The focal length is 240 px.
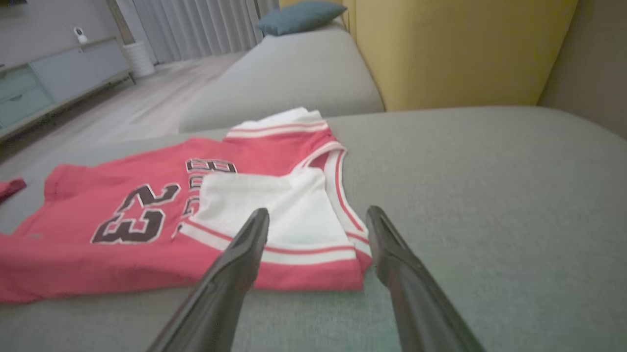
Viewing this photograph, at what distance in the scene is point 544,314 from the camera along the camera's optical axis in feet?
0.483

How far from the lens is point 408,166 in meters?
0.280

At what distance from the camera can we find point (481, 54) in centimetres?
46.1

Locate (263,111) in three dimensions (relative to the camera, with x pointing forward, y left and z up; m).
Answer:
(0.621, 0.125, 0.162)

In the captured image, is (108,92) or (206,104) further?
(108,92)

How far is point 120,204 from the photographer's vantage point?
28.7 centimetres

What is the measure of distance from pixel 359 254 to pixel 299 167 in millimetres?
132

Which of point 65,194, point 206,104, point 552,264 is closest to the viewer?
point 552,264

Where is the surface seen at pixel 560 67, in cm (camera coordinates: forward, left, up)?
(46.7, -48.7, 21.6)

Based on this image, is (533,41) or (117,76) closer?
(533,41)

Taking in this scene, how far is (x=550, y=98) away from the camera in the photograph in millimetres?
496

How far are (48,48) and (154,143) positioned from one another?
2.979 metres

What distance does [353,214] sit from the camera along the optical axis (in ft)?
0.734

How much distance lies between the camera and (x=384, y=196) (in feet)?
0.805

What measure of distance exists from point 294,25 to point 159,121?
108.5 centimetres

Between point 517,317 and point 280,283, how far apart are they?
16.4cm

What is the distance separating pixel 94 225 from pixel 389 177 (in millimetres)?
336

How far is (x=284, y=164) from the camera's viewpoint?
0.302 metres

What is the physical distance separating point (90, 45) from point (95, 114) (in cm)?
75.3

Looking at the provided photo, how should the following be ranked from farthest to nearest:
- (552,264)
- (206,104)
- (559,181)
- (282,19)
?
(282,19) > (206,104) > (559,181) > (552,264)

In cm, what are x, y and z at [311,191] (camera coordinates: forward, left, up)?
(24.3, 0.2, -1.6)

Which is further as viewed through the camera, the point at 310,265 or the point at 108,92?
the point at 108,92

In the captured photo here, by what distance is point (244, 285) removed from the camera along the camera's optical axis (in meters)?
0.078
